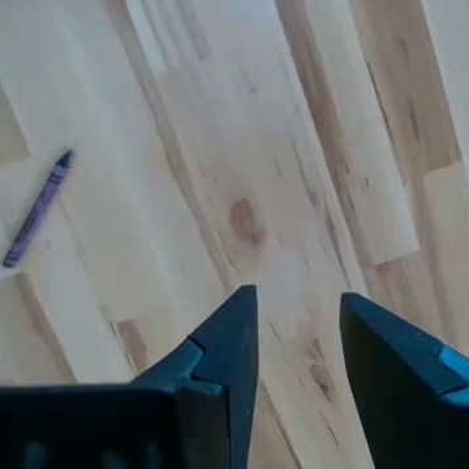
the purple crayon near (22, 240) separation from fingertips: 25.1 centimeters
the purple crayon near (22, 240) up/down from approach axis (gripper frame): down by 4.8 centimeters
